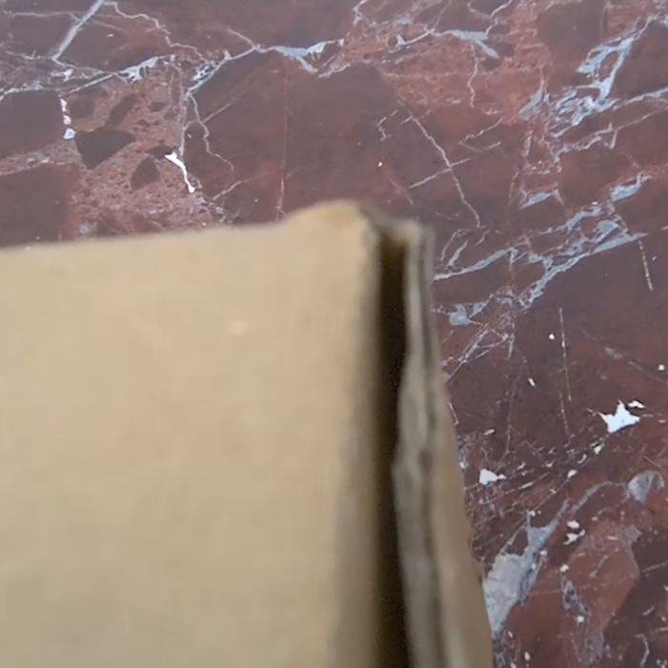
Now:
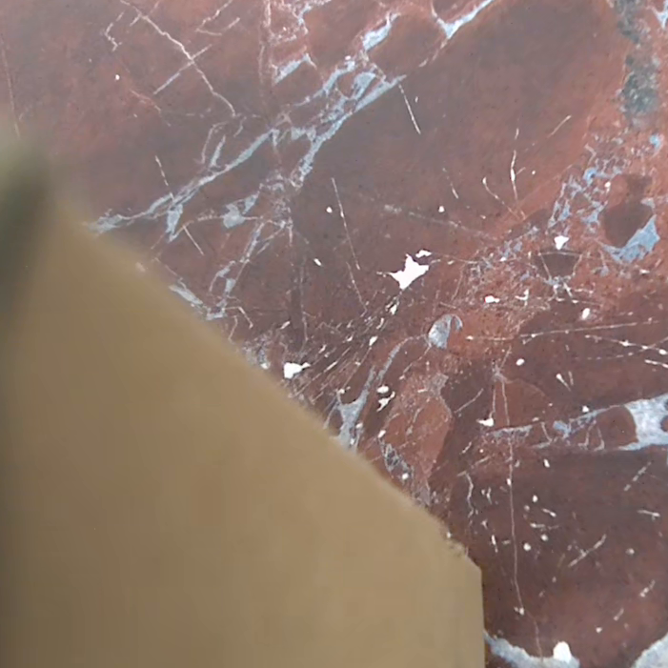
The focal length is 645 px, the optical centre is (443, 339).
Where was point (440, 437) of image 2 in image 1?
[623, 591]
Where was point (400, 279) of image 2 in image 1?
[609, 422]
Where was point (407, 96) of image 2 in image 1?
[645, 253]
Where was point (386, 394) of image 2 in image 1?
[576, 530]
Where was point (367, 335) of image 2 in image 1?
[566, 467]
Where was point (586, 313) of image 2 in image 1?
out of view
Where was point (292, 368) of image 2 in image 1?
[487, 475]
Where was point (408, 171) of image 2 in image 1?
[635, 322]
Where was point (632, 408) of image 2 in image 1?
out of view
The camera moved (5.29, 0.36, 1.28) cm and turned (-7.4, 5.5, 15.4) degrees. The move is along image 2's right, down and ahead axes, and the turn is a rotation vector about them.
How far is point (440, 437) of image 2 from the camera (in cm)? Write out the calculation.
Match in image 1: (623, 591)
Lens distortion: small, but non-square pixels can throw off triangulation
Depth by eye: about 20.6 cm
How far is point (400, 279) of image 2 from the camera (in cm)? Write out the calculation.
Match in image 1: (609, 422)
Lens distortion: small
Corrected for the turn = (609, 422) rotated by (7.4, -5.5, -15.4) degrees = (549, 301)
Disparity in x = 549 - 400 = 149 px
Pixels from centre = 549 - 443 = 106 px
Depth = (focal length * move right - pixels from centre * move ahead) / disparity = (645 * 5.29 - 106 * 1.28) / 149 = (3412.05 - 135.68) / 149 = 3276.37 / 149 = 22.0 cm
